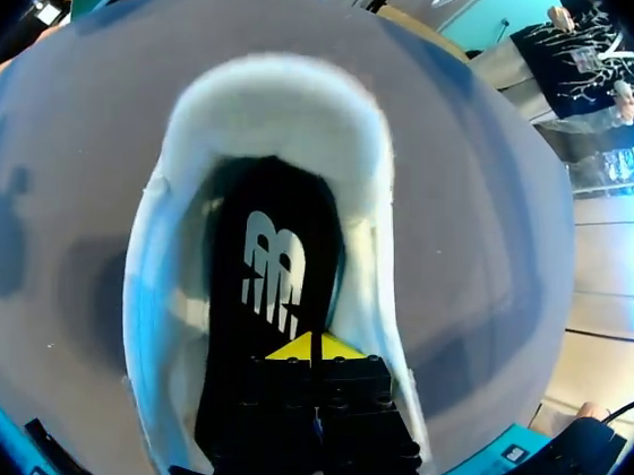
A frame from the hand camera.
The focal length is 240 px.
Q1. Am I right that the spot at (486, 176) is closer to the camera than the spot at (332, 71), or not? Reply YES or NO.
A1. NO

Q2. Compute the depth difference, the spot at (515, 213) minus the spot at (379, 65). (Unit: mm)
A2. ~52 mm

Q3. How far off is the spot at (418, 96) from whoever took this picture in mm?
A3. ~191 mm

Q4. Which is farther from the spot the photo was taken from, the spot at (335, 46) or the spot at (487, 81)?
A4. the spot at (487, 81)

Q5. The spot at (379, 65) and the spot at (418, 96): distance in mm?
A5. ~49 mm

